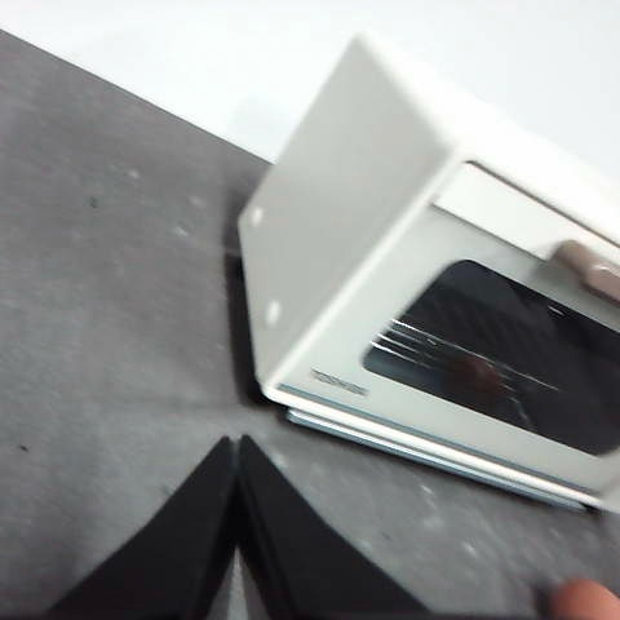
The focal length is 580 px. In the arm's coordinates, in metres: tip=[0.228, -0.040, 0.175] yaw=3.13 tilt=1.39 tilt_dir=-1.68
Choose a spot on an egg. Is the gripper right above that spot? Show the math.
Egg: at (589, 602)
Spot straight below the gripper: below the image
Error right in the image ≈ 0.308 m
Error up in the image ≈ 0.120 m
Image right, in the arm's axes = (cos(yaw), sin(yaw)) = (cos(3.13), sin(3.13)) = (-1.000, 0.012)
Image up, in the arm's axes = (-sin(yaw), cos(yaw)) = (-0.012, -1.000)
Move = error right × image right + error up × image up = 0.308 × (-1.000, 0.012) + 0.120 × (-0.012, -1.000) = (-0.309, -0.116) m
Target = tip + move = (0.228, -0.040) + (-0.309, -0.116) = (-0.081, -0.156) m
Distance to move = √((-0.309)² + (-0.116)²) = 0.330 m
Lined up (within 0.02 m)? 0.330 ≥ 0.02, so no
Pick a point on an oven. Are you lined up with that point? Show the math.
Oven: at (423, 257)
Spot straight below the gripper: below the image
Error right in the image ≈ 0.103 m
Error up in the image ≈ 0.175 m
Image right, in the arm's axes = (cos(yaw), sin(yaw)) = (cos(3.13), sin(3.13)) = (-1.000, 0.012)
Image up, in the arm's axes = (-sin(yaw), cos(yaw)) = (-0.012, -1.000)
Move = error right × image right + error up × image up = 0.103 × (-1.000, 0.012) + 0.175 × (-0.012, -1.000) = (-0.105, -0.174) m
Target = tip + move = (0.228, -0.040) + (-0.105, -0.174) = (0.123, -0.214) m
Distance to move = √((-0.105)² + (-0.174)²) = 0.203 m
Lined up (within 0.02 m)? 0.203 ≥ 0.02, so no
